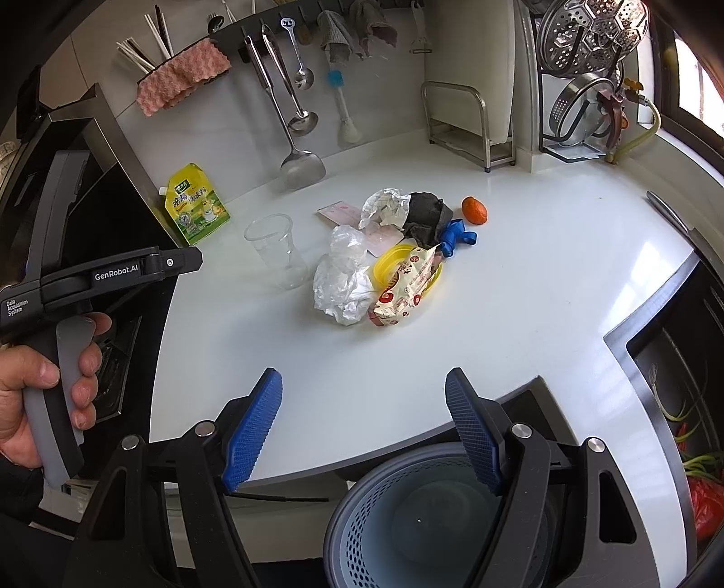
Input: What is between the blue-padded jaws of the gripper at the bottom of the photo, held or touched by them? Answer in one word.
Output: Nothing
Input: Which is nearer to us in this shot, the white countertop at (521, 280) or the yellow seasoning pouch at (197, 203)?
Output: the white countertop
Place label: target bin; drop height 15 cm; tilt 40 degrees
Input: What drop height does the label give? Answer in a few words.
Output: 15 cm
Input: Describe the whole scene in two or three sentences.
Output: A white kitchen countertop has a small pile of crumpled wrappers and plastic on it, with a clear plastic cup and a yellow pouch nearby. Ladles and a spatula hang on the wall behind, and a sink is on the right. At the bottom are two gripper jaws with blue pads above a round grey bin, and a hand on the left holds another black device.
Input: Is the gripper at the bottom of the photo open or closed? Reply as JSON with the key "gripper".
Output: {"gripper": "open"}
